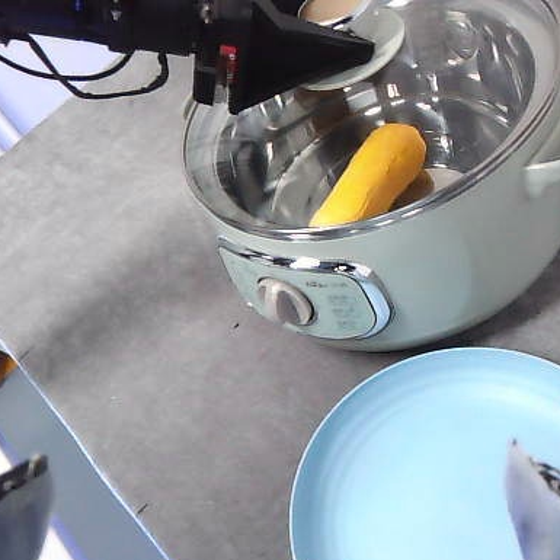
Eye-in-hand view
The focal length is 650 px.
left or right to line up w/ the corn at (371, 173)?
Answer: right
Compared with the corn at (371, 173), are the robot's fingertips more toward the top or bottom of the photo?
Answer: bottom
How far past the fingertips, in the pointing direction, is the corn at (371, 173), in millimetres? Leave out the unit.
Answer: 346
